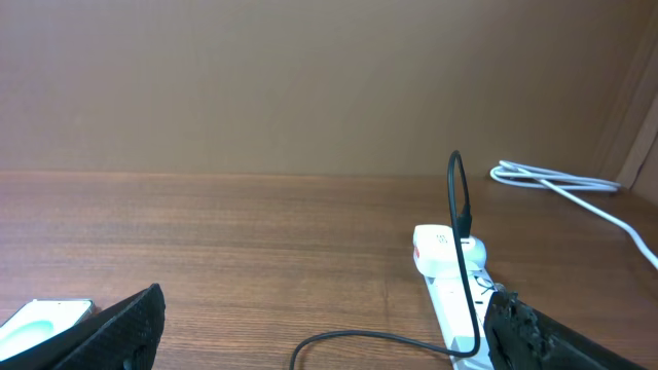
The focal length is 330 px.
is the phone at 41,321 nearer to camera compared to the surface at 169,229
(yes/no) yes
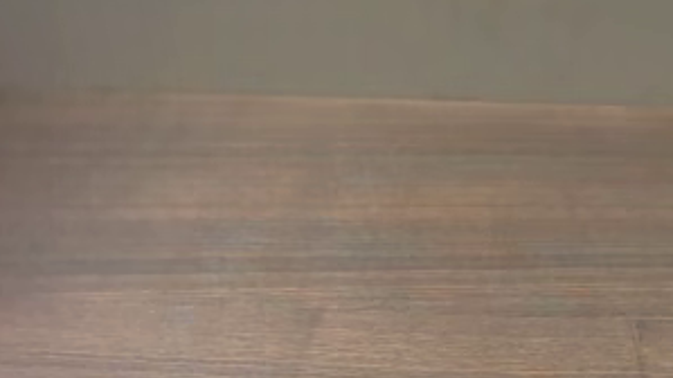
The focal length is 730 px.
is the surface at 496,21 nearer to camera compared to the surface at 422,365
(yes/no) no
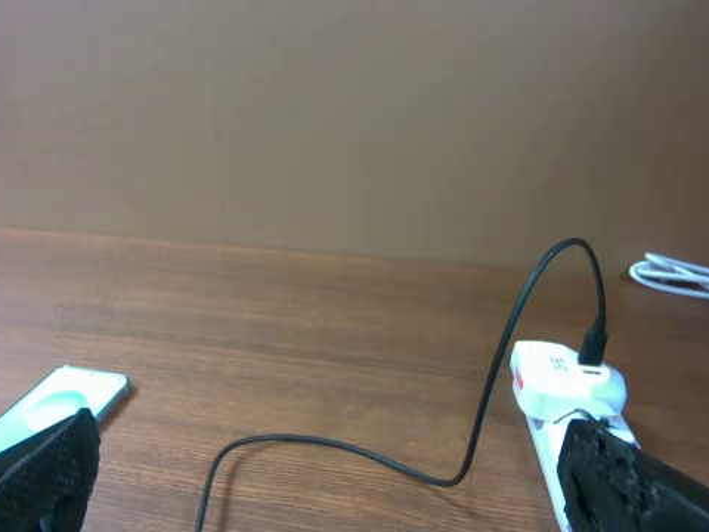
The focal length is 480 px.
is the surface at 48,152 nearer to camera compared to the surface at 12,353
(yes/no) no
